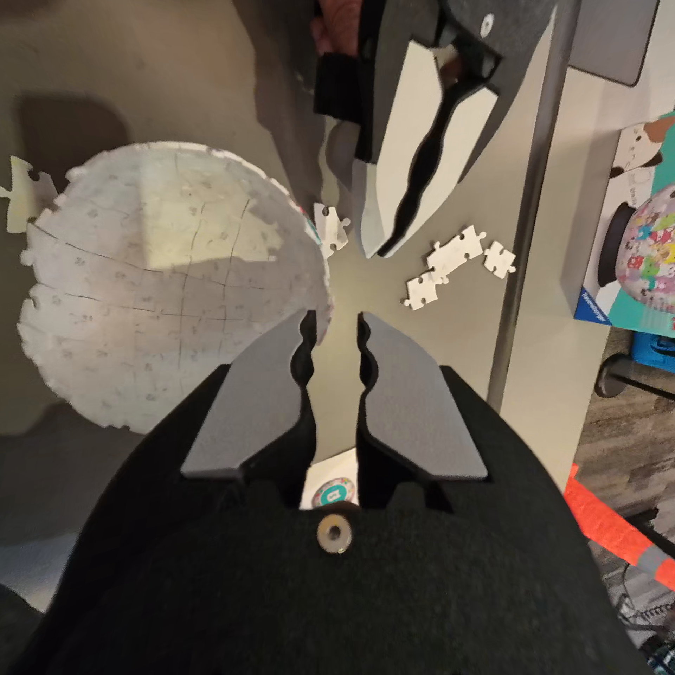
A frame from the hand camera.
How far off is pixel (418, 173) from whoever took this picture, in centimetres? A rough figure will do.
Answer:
16 centimetres
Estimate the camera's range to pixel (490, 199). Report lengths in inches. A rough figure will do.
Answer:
10 inches
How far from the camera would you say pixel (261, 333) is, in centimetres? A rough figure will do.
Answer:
19 centimetres
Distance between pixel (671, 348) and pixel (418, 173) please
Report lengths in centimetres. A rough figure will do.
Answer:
187 centimetres
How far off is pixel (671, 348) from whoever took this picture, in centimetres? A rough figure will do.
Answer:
129 centimetres
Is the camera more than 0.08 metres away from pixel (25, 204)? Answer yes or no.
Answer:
yes
